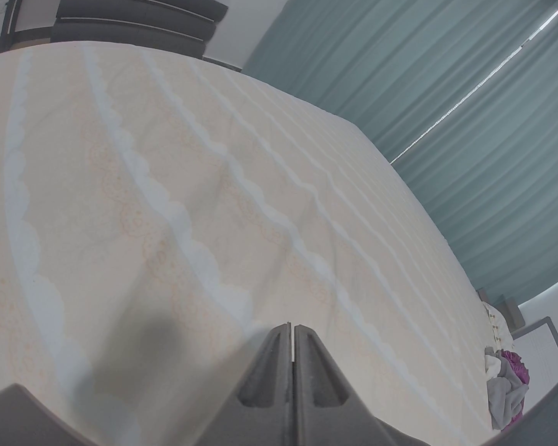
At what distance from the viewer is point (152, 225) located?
10.1 cm

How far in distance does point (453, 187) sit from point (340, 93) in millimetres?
1083

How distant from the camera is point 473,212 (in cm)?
102.6

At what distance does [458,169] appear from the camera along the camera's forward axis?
3.356ft

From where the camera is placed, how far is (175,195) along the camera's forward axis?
0.399 feet

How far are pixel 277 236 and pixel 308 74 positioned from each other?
181.7 cm

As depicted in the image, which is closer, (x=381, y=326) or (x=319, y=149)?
(x=381, y=326)

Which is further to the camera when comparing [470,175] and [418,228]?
[470,175]

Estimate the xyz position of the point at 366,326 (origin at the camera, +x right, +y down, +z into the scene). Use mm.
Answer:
(76, 92, 154)

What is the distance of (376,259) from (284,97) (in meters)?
0.43

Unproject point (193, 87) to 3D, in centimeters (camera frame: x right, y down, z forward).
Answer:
(-11.2, -17.4, 22.0)

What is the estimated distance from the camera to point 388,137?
124.4 cm

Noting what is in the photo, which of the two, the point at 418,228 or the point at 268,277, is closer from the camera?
the point at 268,277

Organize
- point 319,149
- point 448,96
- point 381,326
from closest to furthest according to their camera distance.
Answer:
point 381,326 → point 319,149 → point 448,96

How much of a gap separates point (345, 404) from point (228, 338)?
0.07 meters

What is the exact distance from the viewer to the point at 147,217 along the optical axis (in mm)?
102

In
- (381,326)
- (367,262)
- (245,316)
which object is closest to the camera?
(245,316)

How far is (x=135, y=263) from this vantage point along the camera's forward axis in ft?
0.28

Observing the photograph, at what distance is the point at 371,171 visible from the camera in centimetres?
52.2

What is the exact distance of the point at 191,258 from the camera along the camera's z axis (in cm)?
10.4

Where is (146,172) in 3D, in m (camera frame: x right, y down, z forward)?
(-0.088, -0.034, 0.118)

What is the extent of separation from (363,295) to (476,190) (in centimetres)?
152.3

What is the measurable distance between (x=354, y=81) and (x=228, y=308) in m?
1.70
